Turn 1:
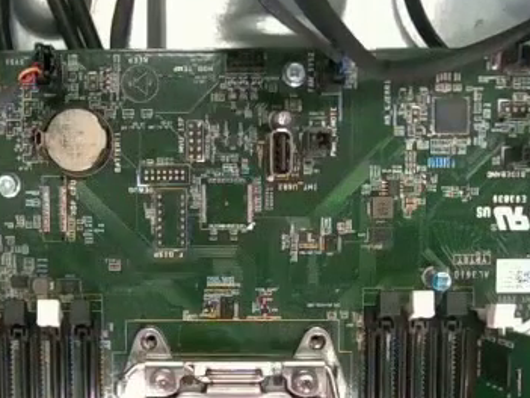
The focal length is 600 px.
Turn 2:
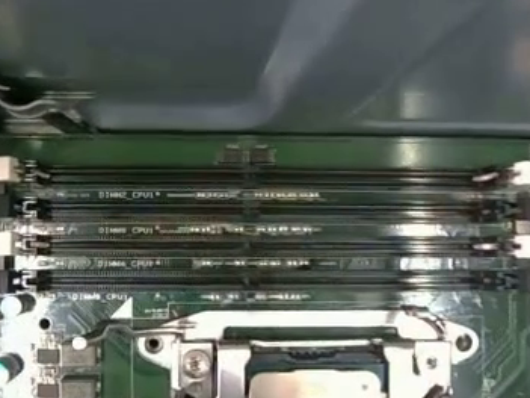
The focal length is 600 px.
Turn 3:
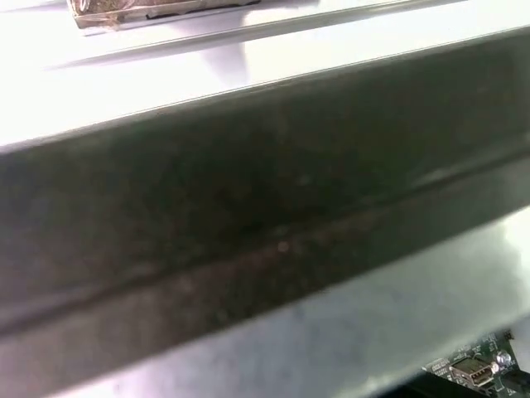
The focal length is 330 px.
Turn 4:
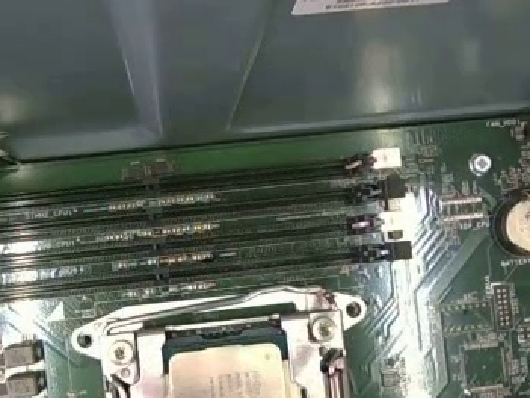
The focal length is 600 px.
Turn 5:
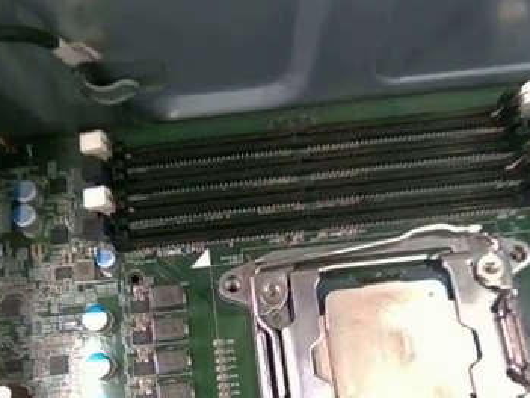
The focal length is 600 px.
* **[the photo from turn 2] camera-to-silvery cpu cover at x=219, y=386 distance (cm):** 16.7
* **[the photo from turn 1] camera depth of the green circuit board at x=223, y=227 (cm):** 19.8
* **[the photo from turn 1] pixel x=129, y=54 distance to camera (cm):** 19.8
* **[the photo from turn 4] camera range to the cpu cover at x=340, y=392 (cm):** 20.4
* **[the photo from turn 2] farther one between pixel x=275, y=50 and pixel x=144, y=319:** pixel x=144, y=319
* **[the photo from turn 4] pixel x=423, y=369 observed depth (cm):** 21.5
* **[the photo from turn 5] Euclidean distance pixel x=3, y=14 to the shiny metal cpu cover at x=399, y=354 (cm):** 15.0
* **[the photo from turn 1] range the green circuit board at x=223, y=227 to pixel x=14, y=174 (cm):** 7.1
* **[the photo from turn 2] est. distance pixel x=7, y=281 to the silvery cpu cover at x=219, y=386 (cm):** 6.6
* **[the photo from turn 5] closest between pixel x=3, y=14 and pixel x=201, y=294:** pixel x=3, y=14
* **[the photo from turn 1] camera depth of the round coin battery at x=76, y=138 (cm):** 18.9
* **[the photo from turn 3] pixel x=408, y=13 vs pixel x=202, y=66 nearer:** pixel x=202, y=66
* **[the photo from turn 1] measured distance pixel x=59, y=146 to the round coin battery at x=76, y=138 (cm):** 0.6
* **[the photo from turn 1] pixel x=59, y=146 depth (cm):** 18.8
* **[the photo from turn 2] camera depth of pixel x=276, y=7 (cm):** 10.6
